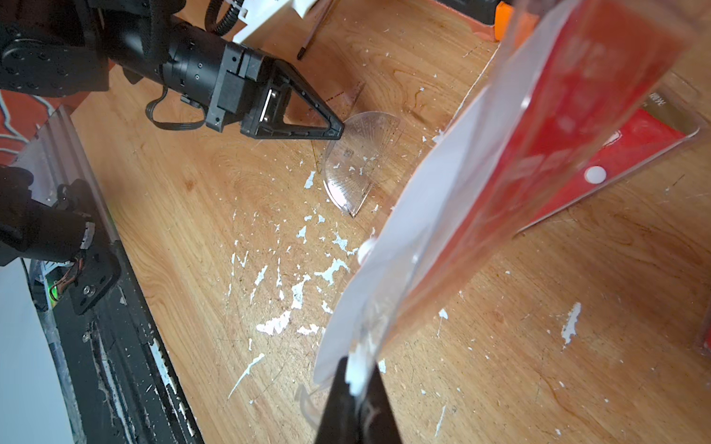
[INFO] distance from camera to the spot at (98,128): 52cm
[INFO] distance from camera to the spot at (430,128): 31cm
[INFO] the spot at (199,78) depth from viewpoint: 24cm
